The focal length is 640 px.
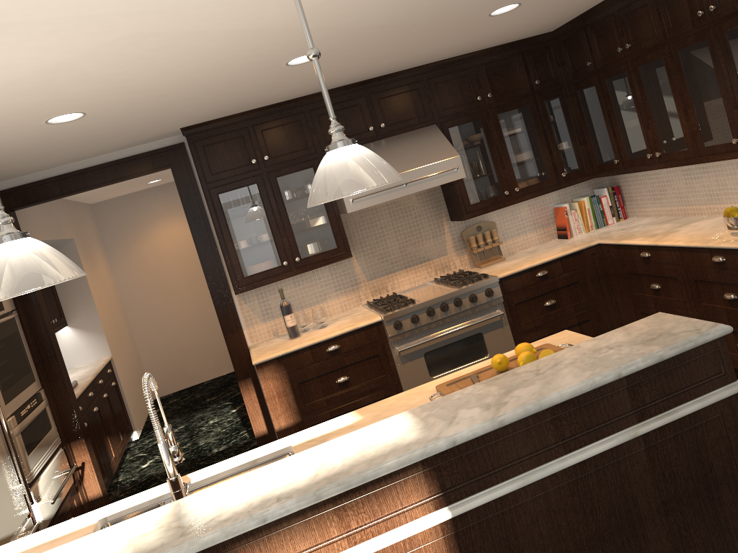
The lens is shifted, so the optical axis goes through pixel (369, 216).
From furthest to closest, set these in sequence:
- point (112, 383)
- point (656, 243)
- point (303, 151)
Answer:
point (112, 383), point (303, 151), point (656, 243)

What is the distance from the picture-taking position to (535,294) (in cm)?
478

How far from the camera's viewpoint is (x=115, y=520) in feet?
7.98

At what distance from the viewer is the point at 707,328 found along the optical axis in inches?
77.8

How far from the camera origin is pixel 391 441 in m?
1.84

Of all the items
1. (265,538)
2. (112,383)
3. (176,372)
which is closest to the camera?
(265,538)

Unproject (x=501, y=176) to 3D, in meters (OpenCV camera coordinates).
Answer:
(1.06, -0.32, 5.07)

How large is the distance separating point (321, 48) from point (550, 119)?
8.17ft

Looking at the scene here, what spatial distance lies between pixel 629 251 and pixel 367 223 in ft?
6.46

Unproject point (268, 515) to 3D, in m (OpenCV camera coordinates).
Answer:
(-0.26, 0.77, 1.63)

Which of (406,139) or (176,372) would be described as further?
(176,372)

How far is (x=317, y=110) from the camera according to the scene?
4743 mm

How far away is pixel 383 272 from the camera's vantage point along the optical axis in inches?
202

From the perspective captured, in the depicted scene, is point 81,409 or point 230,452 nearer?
point 81,409

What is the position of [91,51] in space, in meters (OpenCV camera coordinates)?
(-1.03, -0.61, 2.36)

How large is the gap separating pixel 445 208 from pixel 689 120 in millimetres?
1937

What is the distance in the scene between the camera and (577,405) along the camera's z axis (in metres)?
1.86

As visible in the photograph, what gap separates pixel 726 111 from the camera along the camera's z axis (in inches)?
148

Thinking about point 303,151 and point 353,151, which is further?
point 303,151

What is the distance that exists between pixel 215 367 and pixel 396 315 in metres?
4.56

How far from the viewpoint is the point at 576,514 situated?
1859 millimetres

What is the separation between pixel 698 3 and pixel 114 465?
18.5 feet

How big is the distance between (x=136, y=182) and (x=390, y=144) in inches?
140
